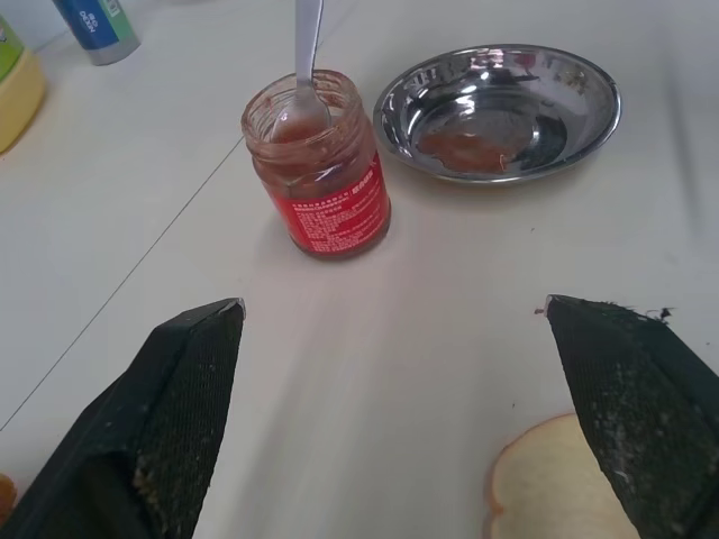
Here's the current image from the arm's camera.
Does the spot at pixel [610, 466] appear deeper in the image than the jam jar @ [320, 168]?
no

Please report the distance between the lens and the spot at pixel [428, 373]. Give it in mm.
193 millimeters

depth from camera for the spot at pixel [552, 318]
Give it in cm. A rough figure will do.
10 centimeters

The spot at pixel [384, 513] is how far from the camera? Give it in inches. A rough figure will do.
6 inches

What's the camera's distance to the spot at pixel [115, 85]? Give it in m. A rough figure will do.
0.44 meters

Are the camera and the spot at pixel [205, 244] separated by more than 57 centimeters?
no

